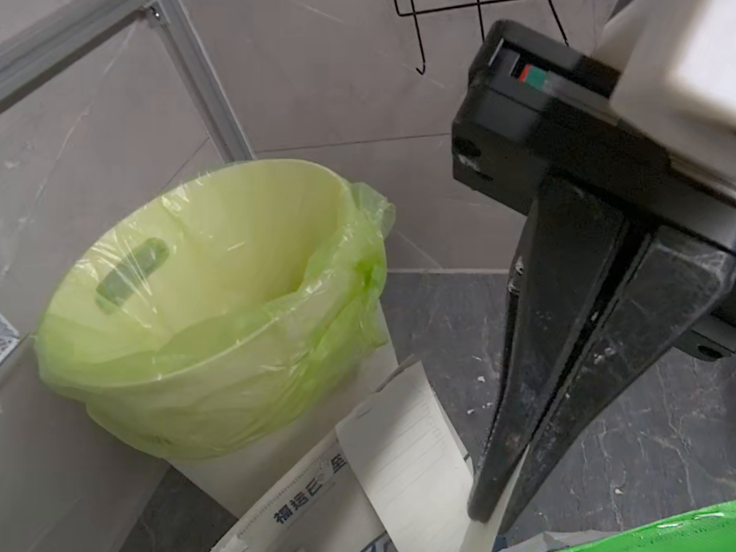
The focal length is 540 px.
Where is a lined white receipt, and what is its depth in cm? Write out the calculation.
Location: (397, 438)
Opposite edges: (372, 505), (462, 456)
Size in the image = sqrt((462 - 372)**2 + (505 - 456)**2) = 102 px
True size ~ 6.9 cm
Depth = focal length * true size / size in the image = 540 * 6.9 / 102 = 36.5 cm
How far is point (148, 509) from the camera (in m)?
0.659
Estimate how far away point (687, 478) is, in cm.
53.0
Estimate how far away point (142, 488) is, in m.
0.675
